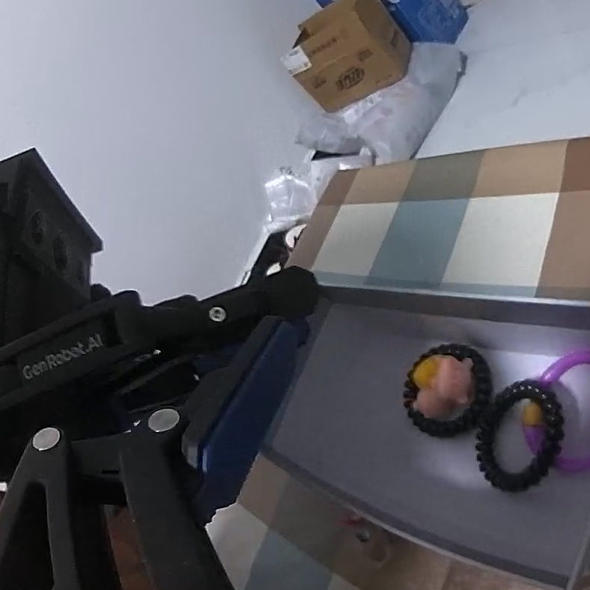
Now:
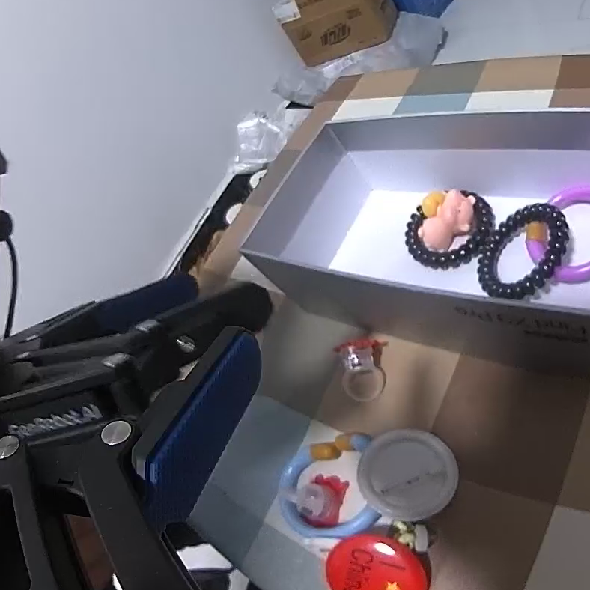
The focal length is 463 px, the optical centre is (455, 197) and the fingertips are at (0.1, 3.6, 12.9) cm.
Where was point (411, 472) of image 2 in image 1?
out of view
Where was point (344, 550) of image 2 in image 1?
out of view
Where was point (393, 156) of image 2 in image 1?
[385, 312]
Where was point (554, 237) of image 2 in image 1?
[548, 423]
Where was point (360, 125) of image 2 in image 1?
[344, 291]
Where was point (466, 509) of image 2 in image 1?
out of view
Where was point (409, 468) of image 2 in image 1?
out of view
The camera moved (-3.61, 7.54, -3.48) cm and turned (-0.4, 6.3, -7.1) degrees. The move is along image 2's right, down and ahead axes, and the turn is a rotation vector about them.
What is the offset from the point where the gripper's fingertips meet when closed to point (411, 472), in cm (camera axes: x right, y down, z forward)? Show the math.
Match in image 1: out of view, so can't triangulate
Depth by eye ≈ 16.5 cm
Right of the camera ≈ -1.8 cm
Down from the camera ≈ 11.2 cm
Offset = (right, down, depth) - fingertips = (-1.8, 11.2, 16.5) - (0.1, 3.6, 12.9) = (-1.9, 7.6, 3.6) cm
Would closing now pinch that exact spot? no
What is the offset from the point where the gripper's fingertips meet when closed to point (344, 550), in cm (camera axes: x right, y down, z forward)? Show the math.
Match in image 1: out of view, so can't triangulate
Depth by eye ≈ 13.9 cm
Right of the camera ≈ -4.4 cm
Down from the camera ≈ 13.9 cm
Offset = (right, down, depth) - fingertips = (-4.4, 13.9, 13.9) - (0.1, 3.6, 12.9) = (-4.5, 10.3, 1.0) cm
Would closing now pinch that exact spot? no
